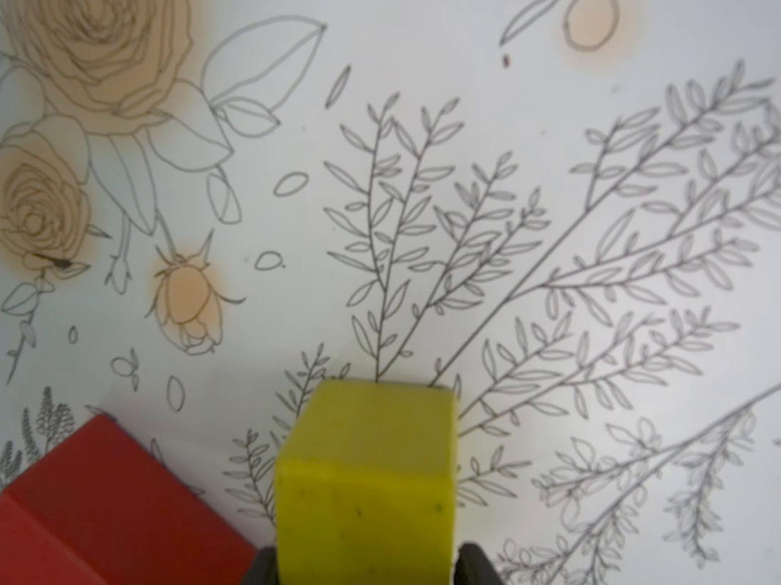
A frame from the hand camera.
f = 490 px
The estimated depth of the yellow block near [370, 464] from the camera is 7.7 cm.
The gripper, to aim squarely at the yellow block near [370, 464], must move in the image up.
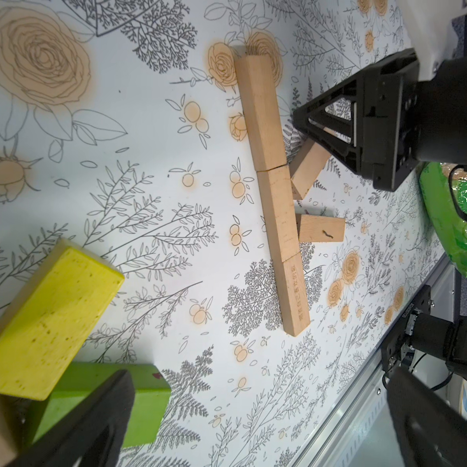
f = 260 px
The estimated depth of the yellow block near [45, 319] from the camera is 11.1 cm.
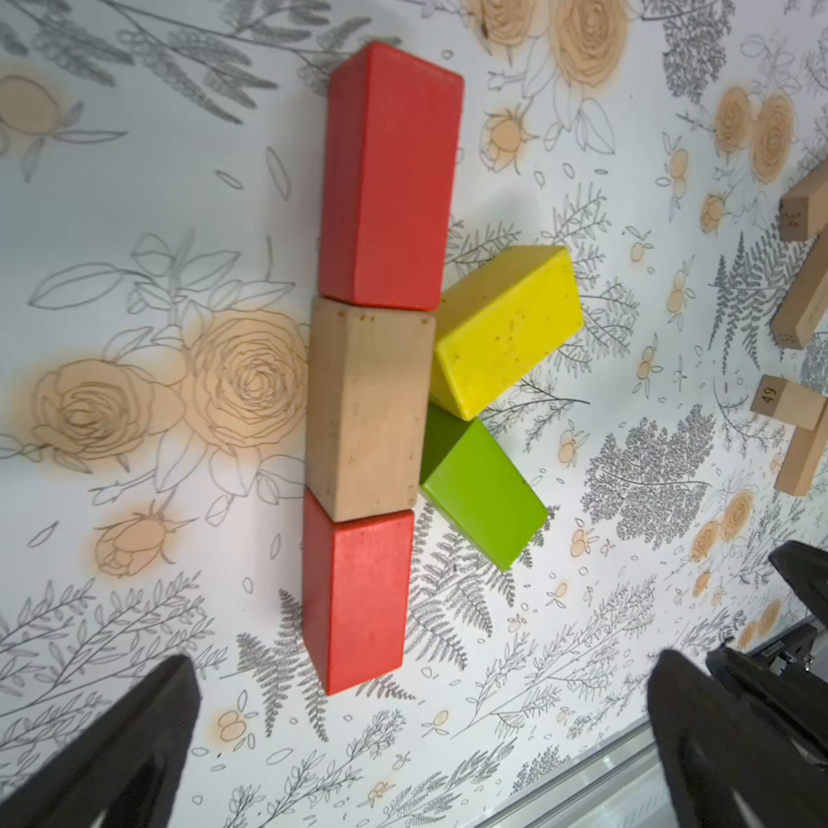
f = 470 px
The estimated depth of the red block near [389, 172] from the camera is 11.9 cm.
